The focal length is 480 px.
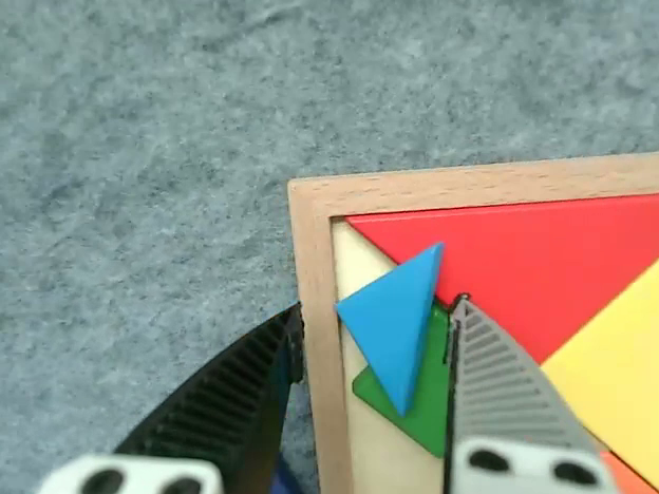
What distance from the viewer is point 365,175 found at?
0.410 feet

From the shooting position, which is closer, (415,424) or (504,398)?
(504,398)

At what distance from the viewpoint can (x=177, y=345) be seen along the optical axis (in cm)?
14.6

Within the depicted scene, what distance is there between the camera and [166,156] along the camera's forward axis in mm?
131

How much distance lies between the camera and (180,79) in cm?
12.5

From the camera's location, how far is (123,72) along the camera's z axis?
0.411 ft

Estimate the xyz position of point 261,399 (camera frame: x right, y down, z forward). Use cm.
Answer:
(-1.4, 3.1, 9.6)

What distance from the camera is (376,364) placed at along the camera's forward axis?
0.130 m

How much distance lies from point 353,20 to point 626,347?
0.114m

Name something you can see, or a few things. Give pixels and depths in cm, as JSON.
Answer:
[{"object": "blue triangle", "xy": [393, 328], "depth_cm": 12.7}, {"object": "tray", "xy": [314, 312], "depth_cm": 13.3}]

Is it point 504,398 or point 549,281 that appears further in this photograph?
point 549,281

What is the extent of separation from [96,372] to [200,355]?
0.109 ft

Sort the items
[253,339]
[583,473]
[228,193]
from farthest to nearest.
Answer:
[228,193]
[253,339]
[583,473]

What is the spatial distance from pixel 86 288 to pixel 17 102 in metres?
0.054

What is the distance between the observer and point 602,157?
122mm

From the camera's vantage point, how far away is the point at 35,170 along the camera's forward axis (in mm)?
132

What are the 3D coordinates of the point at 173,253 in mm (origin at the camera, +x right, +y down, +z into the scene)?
(-45, 2, 139)

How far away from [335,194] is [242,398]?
56mm
